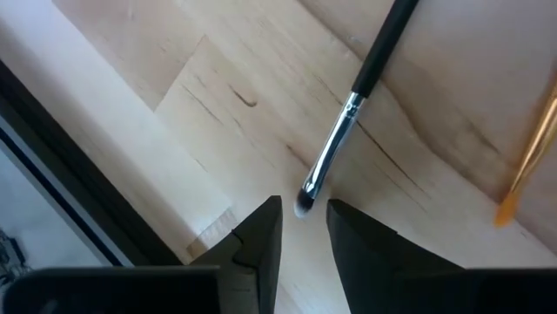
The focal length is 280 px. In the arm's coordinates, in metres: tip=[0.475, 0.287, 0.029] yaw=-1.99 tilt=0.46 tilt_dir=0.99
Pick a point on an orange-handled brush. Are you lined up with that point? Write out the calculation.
Orange-handled brush: pixel (531, 153)
Where the gripper would land: (307, 208)
Error right in the image: about 0.066 m
Error up in the image: about 0.028 m
Image right, in the arm's axes = (cos(yaw), sin(yaw)) = (cos(-1.99), sin(-1.99)) = (-0.407, -0.913)
Image up, in the arm's axes = (-sin(yaw), cos(yaw)) = (0.913, -0.407)
Move = error right * image right + error up * image up = 0.066 * (-0.407, -0.913) + 0.028 * (0.913, -0.407) = (-0.001, -0.072) m
New position = tip + move = (0.475, 0.287) + (-0.001, -0.072) = (0.474, 0.215) m
Distance to move = sqrt((-0.001)^2 + (-0.072)^2) = 0.072 m
Lined up (within 0.02 m)? 0.072 >= 0.02, so no
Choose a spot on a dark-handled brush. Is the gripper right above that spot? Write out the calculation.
Dark-handled brush: pixel (348, 118)
Where the gripper would land: (307, 208)
Error right in the image: about 0.015 m
Error up in the image: about 0.036 m
Image right, in the arm's axes = (cos(yaw), sin(yaw)) = (cos(-1.99), sin(-1.99)) = (-0.407, -0.913)
Image up, in the arm's axes = (-sin(yaw), cos(yaw)) = (0.913, -0.407)
Move = error right * image right + error up * image up = 0.015 * (-0.407, -0.913) + 0.036 * (0.913, -0.407) = (0.027, -0.028) m
New position = tip + move = (0.475, 0.287) + (0.027, -0.028) = (0.502, 0.259) m
Distance to move = sqrt(0.027^2 + (-0.028)^2) = 0.039 m
Lined up (within 0.02 m)? 0.039 >= 0.02, so no
